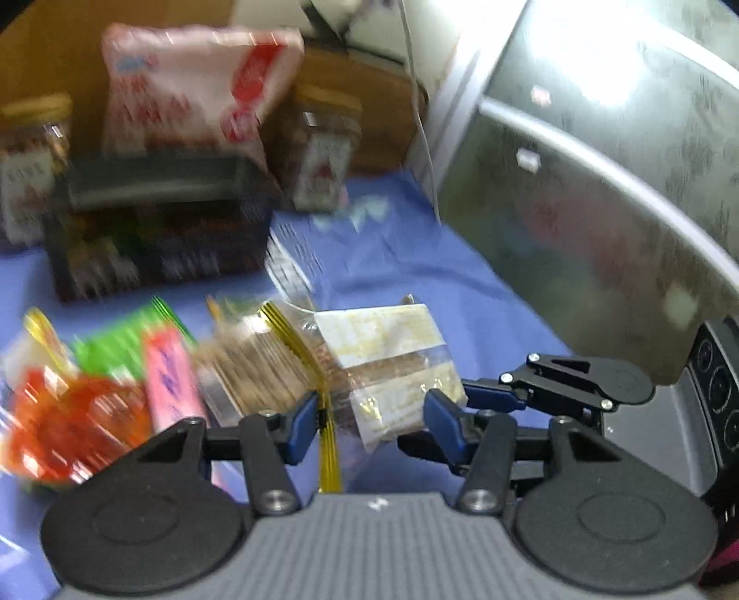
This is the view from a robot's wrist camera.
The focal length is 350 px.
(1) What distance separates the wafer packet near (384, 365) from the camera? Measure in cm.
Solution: 15.3 centimetres, roughly.
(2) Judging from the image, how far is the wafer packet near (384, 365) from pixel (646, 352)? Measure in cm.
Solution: I get 49.3 centimetres.
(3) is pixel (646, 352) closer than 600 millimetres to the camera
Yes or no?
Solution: yes
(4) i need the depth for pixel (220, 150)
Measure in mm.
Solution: Somewhere near 318 millimetres.
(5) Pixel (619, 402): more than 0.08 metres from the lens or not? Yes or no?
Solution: yes
